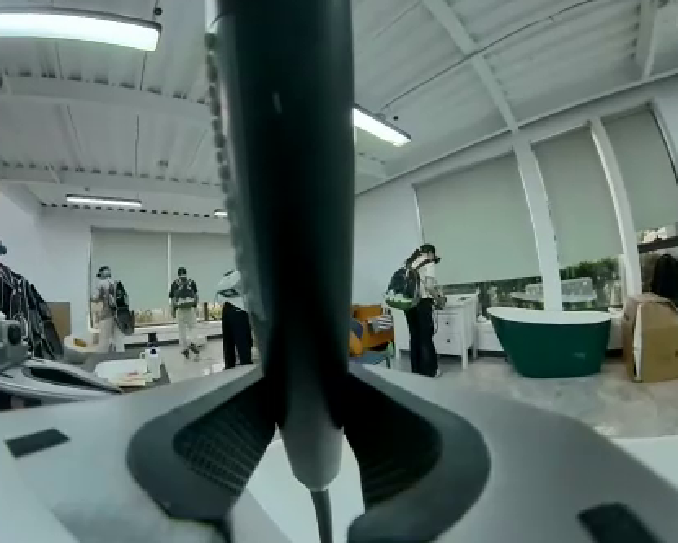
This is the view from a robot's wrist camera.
* **depth to point (171,261):** 14 feet
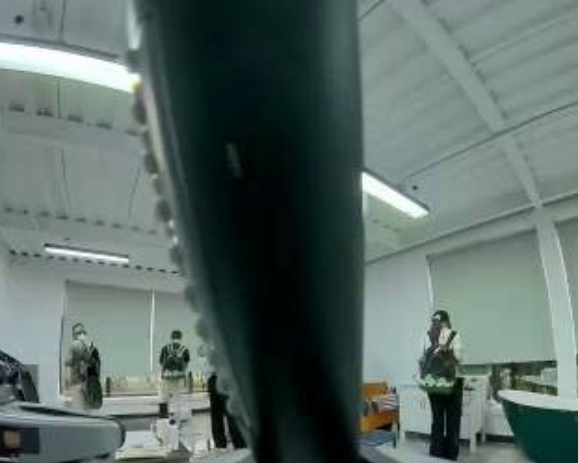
* **depth to point (396,298):** 13 feet
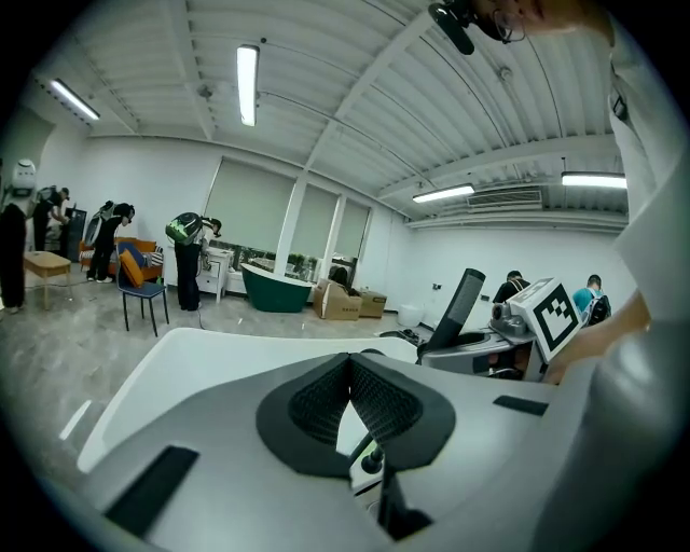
* **depth to point (260,237):** 9 feet
